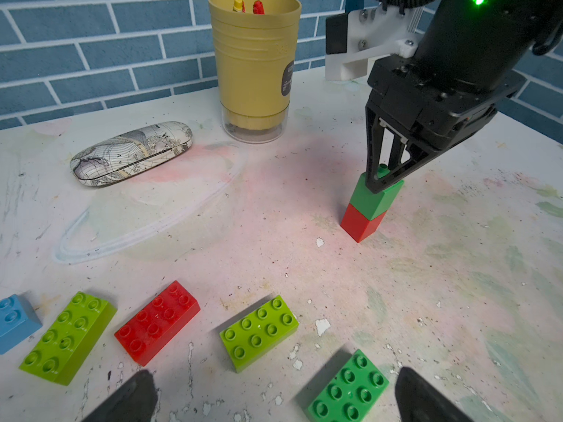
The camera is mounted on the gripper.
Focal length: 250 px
Suppose you tipped the photo onto its side so its top edge faced right. Which of the light-blue square or the red square brick at (361, 224) would sit nearer the right edge? Answer: the red square brick
In the camera view, is neither 'the gripper is right of the light-blue square' nor 'the light-blue square is left of the gripper' false? Answer: yes
If the light-blue square rolls and bumps the red square brick at (361, 224), does the red square brick at (361, 224) get pushed left or right as the camera sees it? Answer: right
